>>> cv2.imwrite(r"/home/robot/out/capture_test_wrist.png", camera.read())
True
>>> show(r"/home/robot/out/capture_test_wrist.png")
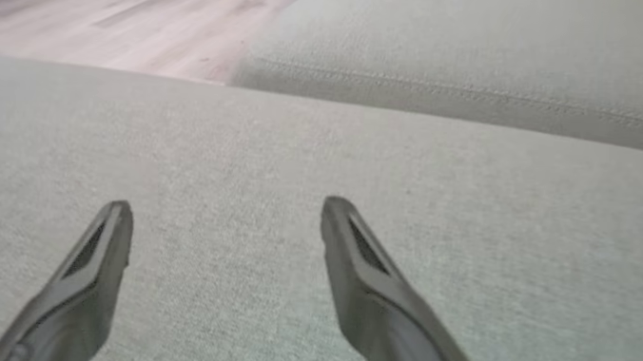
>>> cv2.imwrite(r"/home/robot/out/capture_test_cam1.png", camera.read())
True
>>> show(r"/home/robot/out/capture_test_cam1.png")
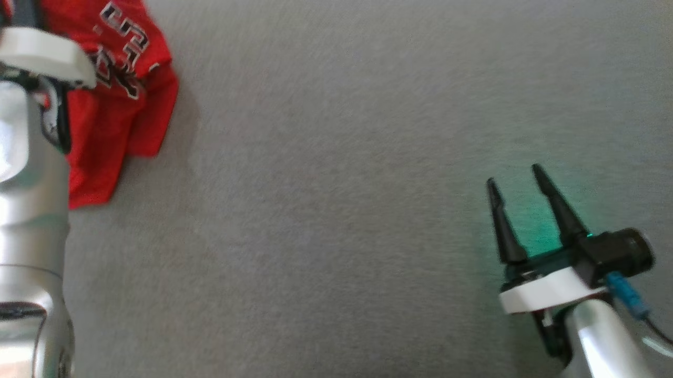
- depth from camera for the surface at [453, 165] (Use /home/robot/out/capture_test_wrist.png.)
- 26.5 centimeters
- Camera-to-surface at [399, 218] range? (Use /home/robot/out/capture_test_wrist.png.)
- 21.6 centimeters
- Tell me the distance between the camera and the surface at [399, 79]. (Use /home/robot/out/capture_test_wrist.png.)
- 49.2 centimeters
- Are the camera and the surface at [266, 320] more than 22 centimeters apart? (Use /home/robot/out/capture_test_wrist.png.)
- no
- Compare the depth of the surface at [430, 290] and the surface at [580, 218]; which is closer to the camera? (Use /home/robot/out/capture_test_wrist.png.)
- the surface at [430, 290]
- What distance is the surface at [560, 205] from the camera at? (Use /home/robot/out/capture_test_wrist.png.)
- 24.2 centimeters
